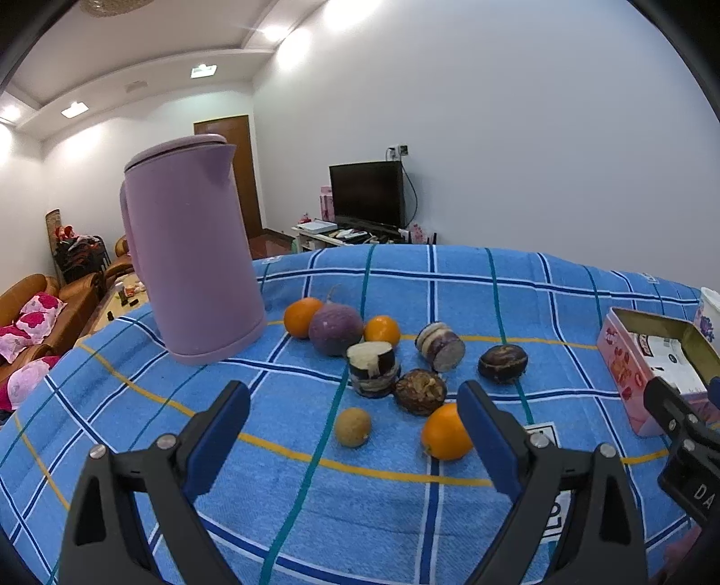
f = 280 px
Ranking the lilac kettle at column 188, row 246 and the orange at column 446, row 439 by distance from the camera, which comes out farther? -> The lilac kettle.
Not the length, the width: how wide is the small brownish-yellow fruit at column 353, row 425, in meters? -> 0.024 m.
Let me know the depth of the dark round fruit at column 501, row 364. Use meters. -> 0.202 m.
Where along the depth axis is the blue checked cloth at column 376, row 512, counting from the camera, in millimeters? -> 127 mm.
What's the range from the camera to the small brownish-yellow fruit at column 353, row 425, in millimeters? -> 168 mm.
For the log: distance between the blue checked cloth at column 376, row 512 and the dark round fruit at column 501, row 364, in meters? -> 0.151 m.
